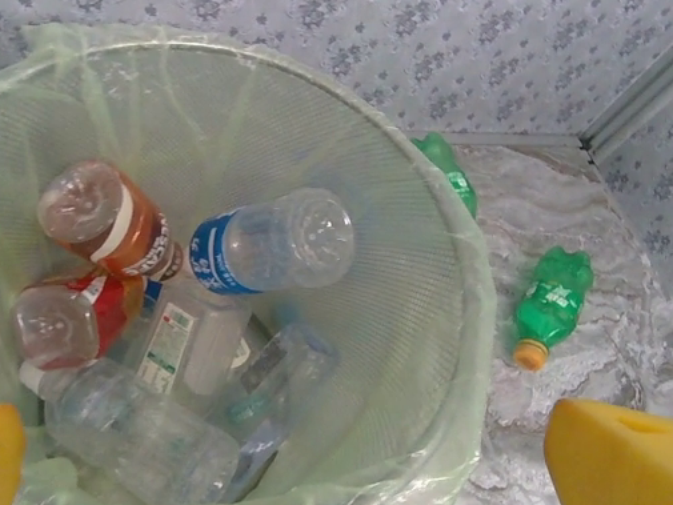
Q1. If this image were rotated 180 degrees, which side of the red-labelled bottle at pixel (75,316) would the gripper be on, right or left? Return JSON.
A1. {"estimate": "left"}

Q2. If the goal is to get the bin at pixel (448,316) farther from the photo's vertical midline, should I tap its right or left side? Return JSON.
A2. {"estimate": "left"}

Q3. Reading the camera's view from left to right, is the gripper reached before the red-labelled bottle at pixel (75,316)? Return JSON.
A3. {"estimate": "no"}

